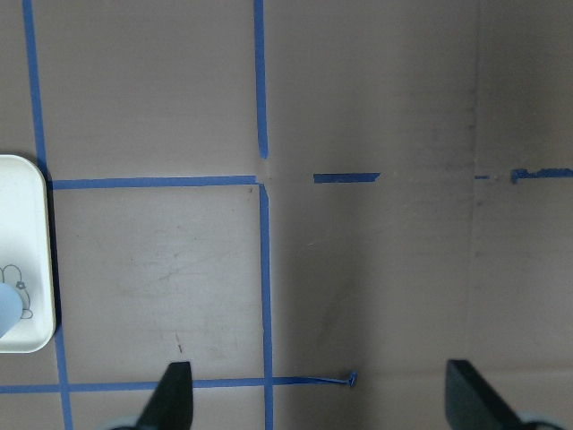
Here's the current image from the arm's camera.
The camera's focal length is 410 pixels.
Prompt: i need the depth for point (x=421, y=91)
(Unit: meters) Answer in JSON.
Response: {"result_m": 0.45}

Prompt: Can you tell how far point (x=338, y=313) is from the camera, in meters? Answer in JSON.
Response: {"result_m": 0.48}

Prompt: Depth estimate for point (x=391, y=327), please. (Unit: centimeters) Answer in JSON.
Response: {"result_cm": 49}

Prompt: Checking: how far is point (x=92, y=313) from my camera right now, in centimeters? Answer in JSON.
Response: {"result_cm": 47}

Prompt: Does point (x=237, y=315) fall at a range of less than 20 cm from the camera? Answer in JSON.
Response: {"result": false}

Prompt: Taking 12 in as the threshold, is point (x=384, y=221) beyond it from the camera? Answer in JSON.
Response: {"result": true}

